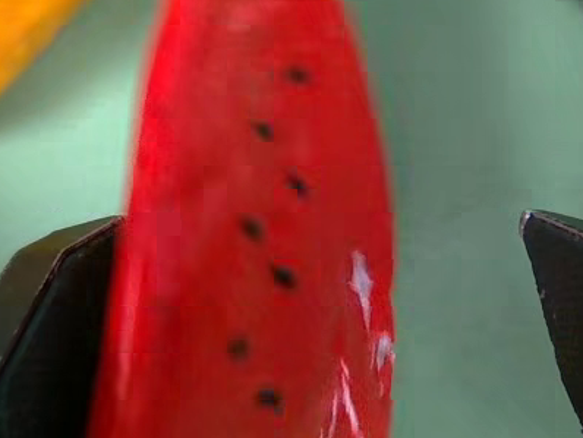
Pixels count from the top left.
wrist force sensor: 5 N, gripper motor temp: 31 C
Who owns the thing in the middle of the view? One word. Unknown
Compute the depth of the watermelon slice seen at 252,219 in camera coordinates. 0.076 metres
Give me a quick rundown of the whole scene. A red piece with black seed-like spots, like a toy or real watermelon slice, runs up the middle of the view over a pale green surface. Dark gripper fingers show at the left and right edges, and something yellow-orange is partly visible in the top left corner. The image is fairly blurry.
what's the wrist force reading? The wrist force sensor reads 5 N.
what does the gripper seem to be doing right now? It looks like it's lining up to grasp the red object between its open jaws, or has just let go of it.
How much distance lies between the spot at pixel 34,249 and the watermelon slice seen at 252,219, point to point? 0.028 metres
